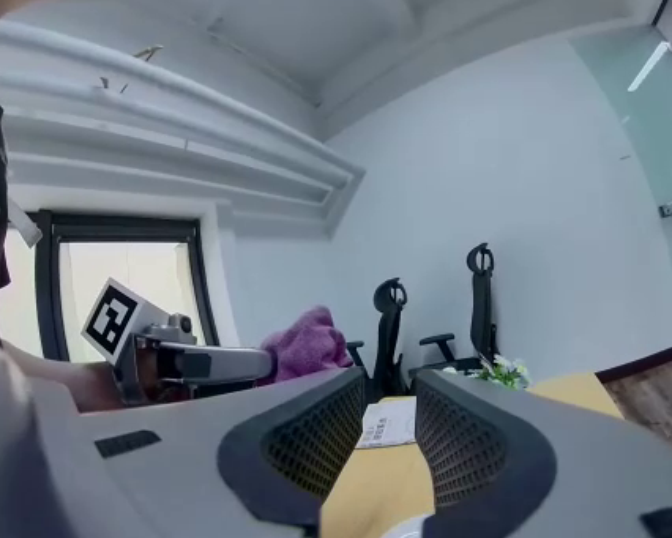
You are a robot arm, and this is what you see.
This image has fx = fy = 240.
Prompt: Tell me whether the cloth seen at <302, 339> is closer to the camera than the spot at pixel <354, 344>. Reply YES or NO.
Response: YES

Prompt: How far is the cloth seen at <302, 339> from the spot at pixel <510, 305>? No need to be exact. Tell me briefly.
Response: My estimate is 1.5m.

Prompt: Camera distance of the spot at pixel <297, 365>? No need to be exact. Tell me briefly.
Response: 0.2m.

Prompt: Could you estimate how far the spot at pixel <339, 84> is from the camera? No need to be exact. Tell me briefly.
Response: The spot at pixel <339, 84> sits about 2.1m away.

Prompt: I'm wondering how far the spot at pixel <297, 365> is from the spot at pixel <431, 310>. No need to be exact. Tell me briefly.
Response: Looks like 1.6m.

